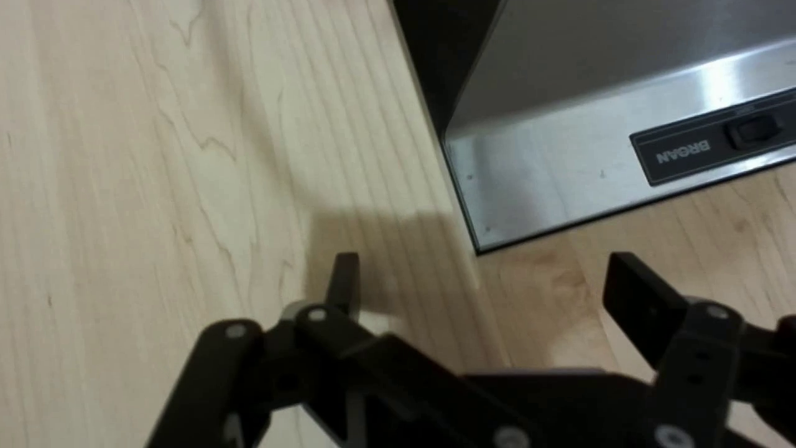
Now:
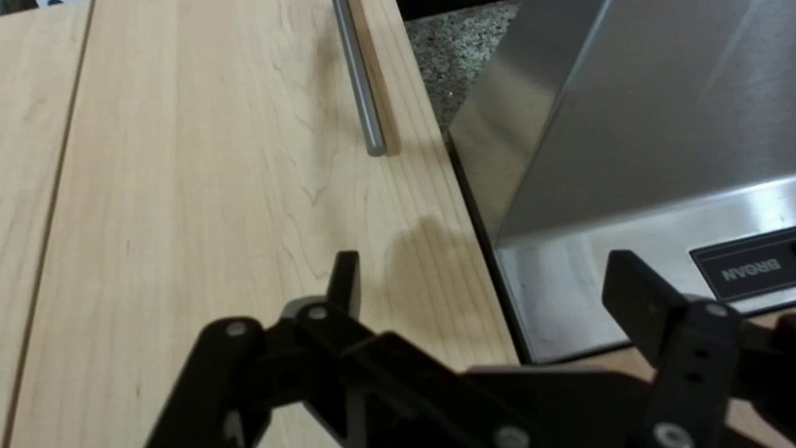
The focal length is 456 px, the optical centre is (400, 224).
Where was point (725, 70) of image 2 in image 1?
out of view
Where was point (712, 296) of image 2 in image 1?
[645, 179]
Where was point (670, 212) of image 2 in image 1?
[617, 95]
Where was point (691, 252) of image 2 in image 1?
[631, 136]
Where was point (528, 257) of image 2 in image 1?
[477, 147]
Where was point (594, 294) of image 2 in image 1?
[538, 182]
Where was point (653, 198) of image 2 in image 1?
[602, 81]
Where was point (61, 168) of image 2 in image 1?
out of view
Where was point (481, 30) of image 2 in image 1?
out of view
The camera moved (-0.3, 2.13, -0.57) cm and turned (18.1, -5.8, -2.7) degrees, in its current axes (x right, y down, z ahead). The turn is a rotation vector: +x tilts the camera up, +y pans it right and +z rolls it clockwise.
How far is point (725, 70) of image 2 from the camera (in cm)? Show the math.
Same point in image 1: out of view, so can't triangulate
Estimated depth ≈ 19.9 cm
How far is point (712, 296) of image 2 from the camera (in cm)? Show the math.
Same point in image 1: (645, 179)
Lens distortion: small
Corrected for the turn = (645, 179) rotated by (-18.1, 5.8, 2.7) degrees = (714, 341)
Disparity in y = 341 − 296 = 45 px
Pixels from centre = 341 − 224 = 117 px
Depth = (focal length × move down − pixels from centre × move ahead) / disparity = (456 × 2.13 − 117 × (-0.57)) / 45 = (971.28 − (-66.69)) / 45 = 1037.97 / 45 = 23.1 cm
